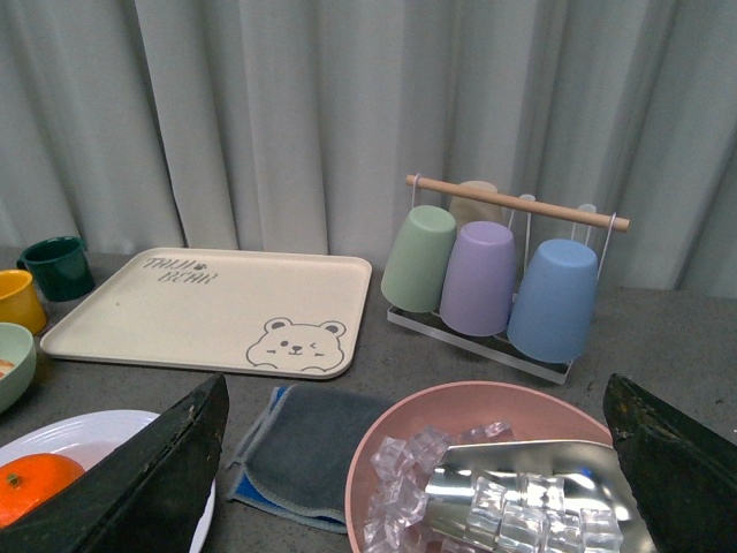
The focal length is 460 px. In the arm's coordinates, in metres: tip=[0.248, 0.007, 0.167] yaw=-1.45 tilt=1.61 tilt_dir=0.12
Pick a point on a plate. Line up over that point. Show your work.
Plate: at (103, 432)
Where the gripper would land: below the image
Offset right in the image ≈ -0.257 m
Offset up in the image ≈ 0.225 m
Image right, in the arm's axes = (cos(yaw), sin(yaw)) = (cos(-1.45), sin(-1.45)) = (0.121, -0.993)
Image up, in the arm's axes = (-sin(yaw), cos(yaw)) = (0.993, 0.121)
Move = offset right × image right + offset up × image up = -0.257 × (0.121, -0.993) + 0.225 × (0.993, 0.121) = (0.192, 0.282) m
Target = tip + move = (0.248, 0.007) + (0.192, 0.282) = (0.440, 0.289) m
Distance to move = √(0.192² + 0.282²) = 0.341 m
Lined up before moving (within 0.02 m)? 0.341 ≥ 0.02, so no
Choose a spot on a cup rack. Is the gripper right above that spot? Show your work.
Cup rack: at (518, 204)
Where the gripper would land: below the image
Offset right in the image ≈ 0.152 m
Offset up in the image ≈ 0.402 m
Image right, in the arm's axes = (cos(yaw), sin(yaw)) = (cos(-1.45), sin(-1.45)) = (0.121, -0.993)
Image up, in the arm's axes = (-sin(yaw), cos(yaw)) = (0.993, 0.121)
Move = offset right × image right + offset up × image up = 0.152 × (0.121, -0.993) + 0.402 × (0.993, 0.121) = (0.418, -0.102) m
Target = tip + move = (0.248, 0.007) + (0.418, -0.102) = (0.666, -0.095) m
Distance to move = √(0.418² + (-0.102)²) = 0.430 m
Lined up (within 0.02 m)? 0.430 ≥ 0.02, so no
